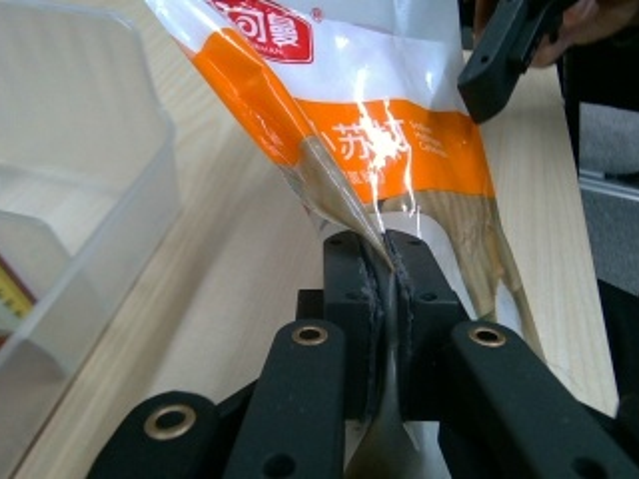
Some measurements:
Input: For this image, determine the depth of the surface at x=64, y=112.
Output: The z-distance from the camera to the surface at x=64, y=112 is 22.0 centimeters.
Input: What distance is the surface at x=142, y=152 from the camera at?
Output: Relative to the camera, the surface at x=142, y=152 sits at a depth of 22.0 centimeters.
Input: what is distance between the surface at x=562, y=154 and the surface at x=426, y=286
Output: The 3D distance between the surface at x=562, y=154 and the surface at x=426, y=286 comes to 25.2 centimeters.
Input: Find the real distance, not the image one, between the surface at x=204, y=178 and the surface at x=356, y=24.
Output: In the real scene, the surface at x=204, y=178 and the surface at x=356, y=24 are separated by 13.3 centimeters, point to point.
